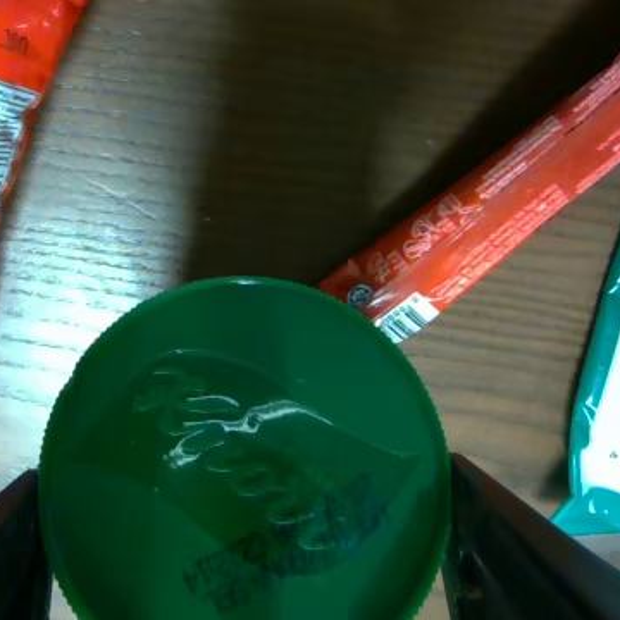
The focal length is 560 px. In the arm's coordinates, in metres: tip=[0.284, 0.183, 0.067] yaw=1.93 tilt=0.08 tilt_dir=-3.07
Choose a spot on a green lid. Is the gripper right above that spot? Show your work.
Green lid: at (243, 465)
Where the gripper would land: (227, 332)
Offset right in the picture: about 0.001 m
Offset up in the picture: about 0.021 m (measured parallel to the ground, though from here the point appears below the landing spot)
Picture right, in the arm's axes = (cos(yaw), sin(yaw)) = (cos(1.93), sin(1.93)) = (-0.352, 0.936)
Picture up, in the arm's axes = (-sin(yaw), cos(yaw)) = (-0.936, -0.352)
Move = offset right * picture right + offset up * picture up = 0.001 * (-0.352, 0.936) + 0.021 * (-0.936, -0.352) = (-0.020, -0.006) m
New position = tip + move = (0.284, 0.183) + (-0.020, -0.006) = (0.264, 0.177) m
Length of the move = sqrt((-0.020)^2 + (-0.006)^2) = 0.021 m
Lined up (within 0.02 m)? 0.021 >= 0.02, so no
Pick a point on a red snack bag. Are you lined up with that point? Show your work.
Red snack bag: at (427, 260)
Where the gripper would land: (227, 332)
Offset right in the picture: about 0.053 m
Offset up in the picture: about 0.026 m
Picture right, in the arm's axes = (cos(yaw), sin(yaw)) = (cos(1.93), sin(1.93)) = (-0.352, 0.936)
Picture up, in the arm's axes = (-sin(yaw), cos(yaw)) = (-0.936, -0.352)
Move = offset right * picture right + offset up * picture up = 0.053 * (-0.352, 0.936) + 0.026 * (-0.936, -0.352) = (-0.043, 0.040) m
New position = tip + move = (0.284, 0.183) + (-0.043, 0.040) = (0.241, 0.223) m
Length of the move = sqrt((-0.043)^2 + 0.040^2) = 0.059 m
Lined up (within 0.02 m)? 0.059 >= 0.02, so no
